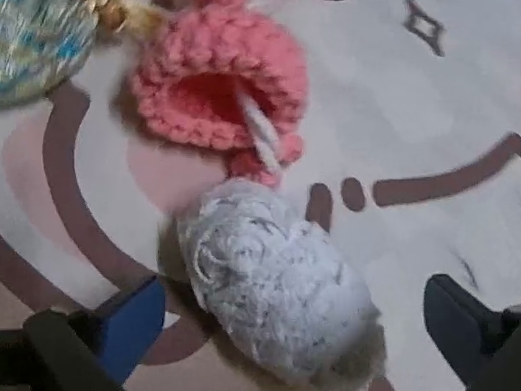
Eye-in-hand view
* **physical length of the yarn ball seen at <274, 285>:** 0.079 meters
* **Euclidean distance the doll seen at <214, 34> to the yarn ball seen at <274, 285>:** 0.078 meters
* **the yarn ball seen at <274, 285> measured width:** 0.045 meters
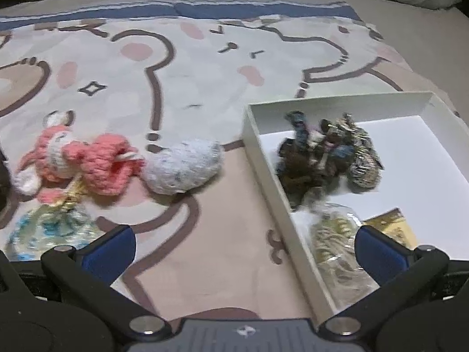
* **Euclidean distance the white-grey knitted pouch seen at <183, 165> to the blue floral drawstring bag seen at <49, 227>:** 0.132 meters
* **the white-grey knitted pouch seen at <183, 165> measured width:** 0.047 meters
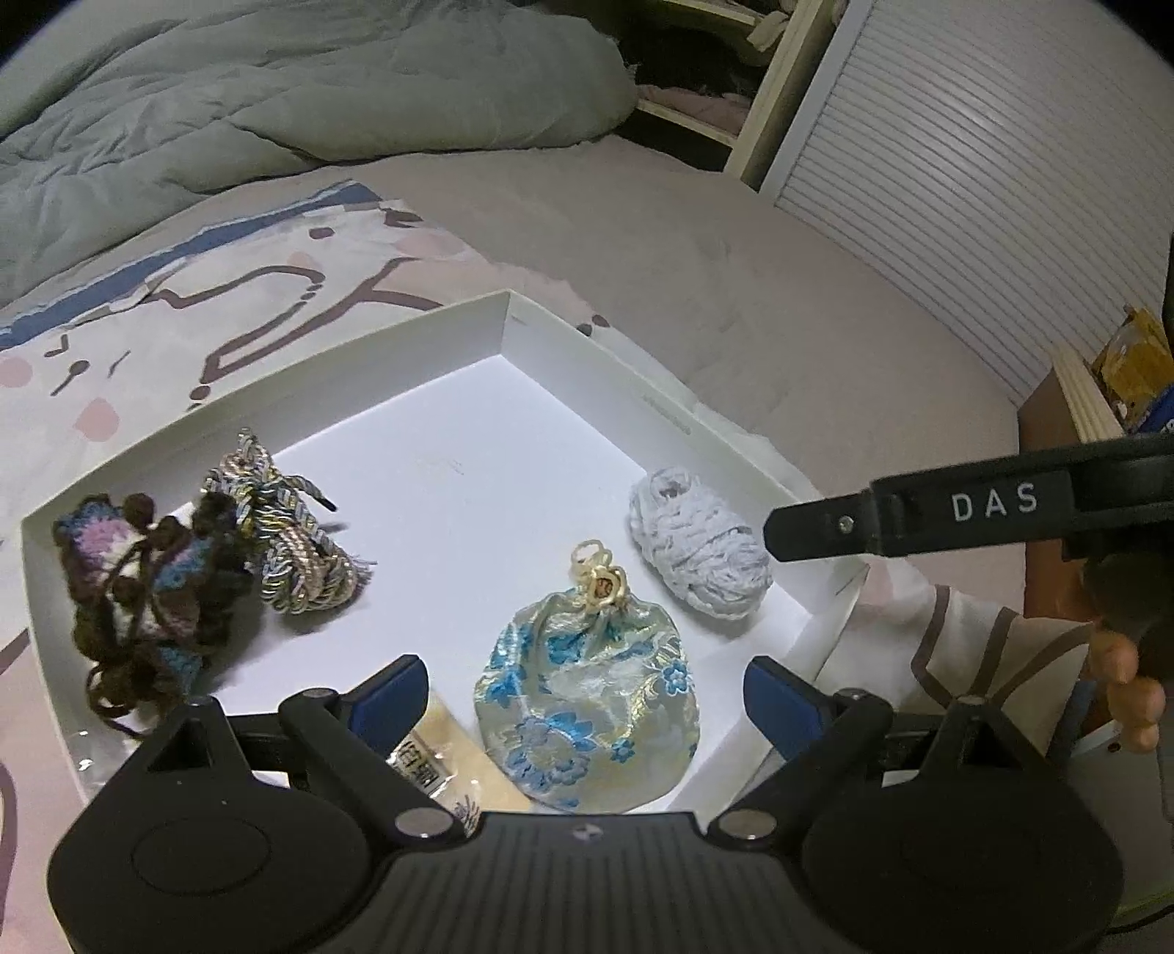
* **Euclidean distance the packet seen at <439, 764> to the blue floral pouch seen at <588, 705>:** 0.058 meters
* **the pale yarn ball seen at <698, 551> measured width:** 0.046 meters
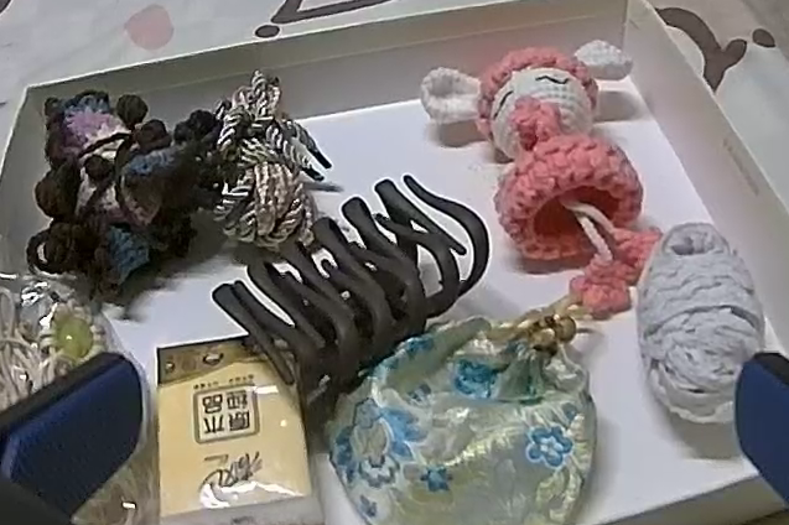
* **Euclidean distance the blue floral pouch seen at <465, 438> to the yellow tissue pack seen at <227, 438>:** 0.082 meters
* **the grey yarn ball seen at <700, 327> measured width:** 0.045 meters
